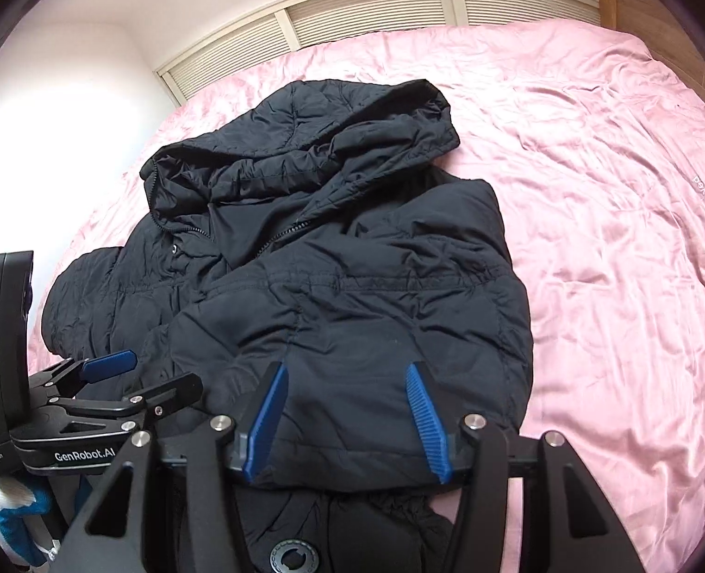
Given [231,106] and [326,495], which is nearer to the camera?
[326,495]

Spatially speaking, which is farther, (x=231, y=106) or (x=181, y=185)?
(x=231, y=106)

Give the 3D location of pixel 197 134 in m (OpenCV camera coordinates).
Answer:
(-0.429, -0.426, 0.624)

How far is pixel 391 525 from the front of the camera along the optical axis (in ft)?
0.404

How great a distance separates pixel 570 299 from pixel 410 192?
0.176 m

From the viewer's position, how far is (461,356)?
143 millimetres

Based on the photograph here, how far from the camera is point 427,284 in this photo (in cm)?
16.6

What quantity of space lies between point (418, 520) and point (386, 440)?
78 mm

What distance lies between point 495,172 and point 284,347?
0.986 ft

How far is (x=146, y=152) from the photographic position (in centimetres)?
73.7

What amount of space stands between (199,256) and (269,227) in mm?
85

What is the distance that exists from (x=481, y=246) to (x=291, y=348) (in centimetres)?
13.8

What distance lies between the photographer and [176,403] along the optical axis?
0.405 feet

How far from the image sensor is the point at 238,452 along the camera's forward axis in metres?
0.064

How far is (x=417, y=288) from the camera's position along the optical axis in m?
0.165

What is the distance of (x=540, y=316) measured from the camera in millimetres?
200

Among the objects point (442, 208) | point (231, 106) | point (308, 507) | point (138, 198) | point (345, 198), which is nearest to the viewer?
point (308, 507)

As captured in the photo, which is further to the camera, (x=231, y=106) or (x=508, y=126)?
(x=231, y=106)

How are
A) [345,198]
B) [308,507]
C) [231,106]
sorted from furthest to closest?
[231,106]
[345,198]
[308,507]

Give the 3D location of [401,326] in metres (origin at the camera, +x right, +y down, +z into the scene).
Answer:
(0.027, 0.022, 0.154)

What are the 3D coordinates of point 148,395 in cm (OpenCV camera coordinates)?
(-10.7, 5.7, 11.3)

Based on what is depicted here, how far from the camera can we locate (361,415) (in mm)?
134
